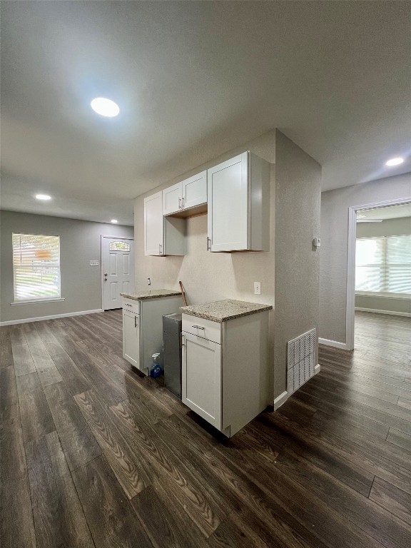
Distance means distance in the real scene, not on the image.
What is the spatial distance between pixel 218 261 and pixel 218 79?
1.59m

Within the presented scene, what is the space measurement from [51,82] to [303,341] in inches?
121

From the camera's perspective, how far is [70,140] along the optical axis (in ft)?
7.01

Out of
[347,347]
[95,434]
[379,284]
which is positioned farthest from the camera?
[379,284]

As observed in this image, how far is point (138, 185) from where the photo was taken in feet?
11.1

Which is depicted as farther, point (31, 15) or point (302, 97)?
point (302, 97)

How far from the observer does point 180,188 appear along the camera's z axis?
2.55m

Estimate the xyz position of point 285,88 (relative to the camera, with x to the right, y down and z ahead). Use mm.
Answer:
(544, -1270, 1488)

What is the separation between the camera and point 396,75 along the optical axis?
138 centimetres

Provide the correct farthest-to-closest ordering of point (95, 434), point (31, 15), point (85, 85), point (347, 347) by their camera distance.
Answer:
point (347, 347)
point (95, 434)
point (85, 85)
point (31, 15)

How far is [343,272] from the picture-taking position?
3354 mm

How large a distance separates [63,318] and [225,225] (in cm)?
539

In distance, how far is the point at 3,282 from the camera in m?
4.88

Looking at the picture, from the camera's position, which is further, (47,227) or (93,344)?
(47,227)

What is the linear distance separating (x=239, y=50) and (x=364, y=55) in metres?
0.72

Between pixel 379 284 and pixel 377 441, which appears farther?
pixel 379 284

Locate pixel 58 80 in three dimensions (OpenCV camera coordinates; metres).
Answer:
(-0.96, -1.26, 1.43)

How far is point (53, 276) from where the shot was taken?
551cm

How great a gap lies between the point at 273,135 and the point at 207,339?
189cm

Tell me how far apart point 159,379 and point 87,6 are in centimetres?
295

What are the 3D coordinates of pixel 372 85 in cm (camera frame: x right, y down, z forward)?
(112, -126, 146)

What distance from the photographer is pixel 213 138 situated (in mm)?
2109

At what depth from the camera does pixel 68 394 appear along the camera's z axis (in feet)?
7.46
